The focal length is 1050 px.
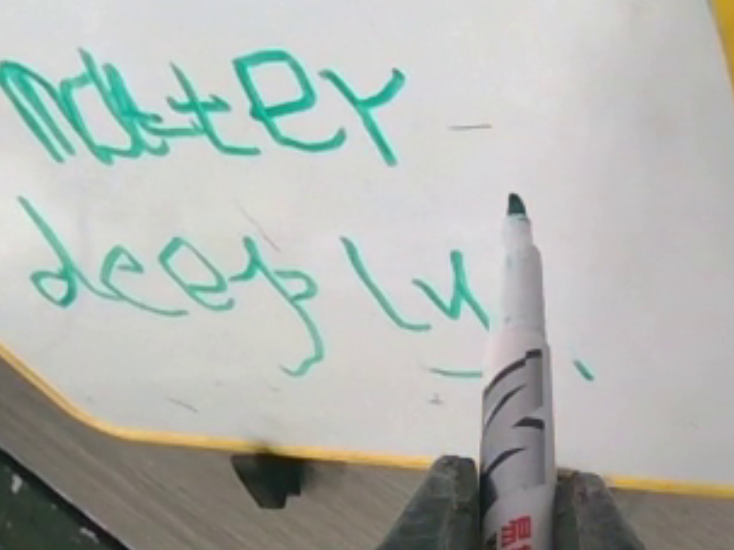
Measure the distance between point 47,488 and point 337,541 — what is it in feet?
0.61

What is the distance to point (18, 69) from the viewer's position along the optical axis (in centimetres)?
30.8

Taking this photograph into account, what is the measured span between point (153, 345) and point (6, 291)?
2.36 inches

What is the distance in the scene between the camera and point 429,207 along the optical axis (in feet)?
0.94

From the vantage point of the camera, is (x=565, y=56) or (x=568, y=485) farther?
(x=565, y=56)

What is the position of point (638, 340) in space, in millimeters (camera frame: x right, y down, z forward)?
(79, 19, 295)

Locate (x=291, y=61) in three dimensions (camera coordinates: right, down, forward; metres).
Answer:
(-0.016, -0.051, 0.263)

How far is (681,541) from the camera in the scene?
38.1 centimetres

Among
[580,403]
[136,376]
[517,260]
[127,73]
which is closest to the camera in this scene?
[517,260]

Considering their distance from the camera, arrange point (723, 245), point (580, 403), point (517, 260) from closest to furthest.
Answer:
point (517, 260) → point (723, 245) → point (580, 403)

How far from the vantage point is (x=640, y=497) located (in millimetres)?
390

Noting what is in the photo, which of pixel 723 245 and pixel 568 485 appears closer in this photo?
pixel 568 485

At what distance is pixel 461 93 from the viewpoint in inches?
9.73

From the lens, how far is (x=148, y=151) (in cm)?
31.7

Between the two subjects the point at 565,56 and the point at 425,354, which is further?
the point at 425,354

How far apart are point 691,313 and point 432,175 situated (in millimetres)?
79

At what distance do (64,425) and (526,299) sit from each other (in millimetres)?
451

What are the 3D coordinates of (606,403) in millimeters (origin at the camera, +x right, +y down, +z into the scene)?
(77, 41, 328)

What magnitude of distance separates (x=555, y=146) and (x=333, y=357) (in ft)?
0.48

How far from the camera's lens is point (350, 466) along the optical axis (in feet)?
1.53

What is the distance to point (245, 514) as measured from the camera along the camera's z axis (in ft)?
1.64

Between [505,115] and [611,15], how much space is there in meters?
0.04

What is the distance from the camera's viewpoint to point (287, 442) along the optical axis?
17.50 inches
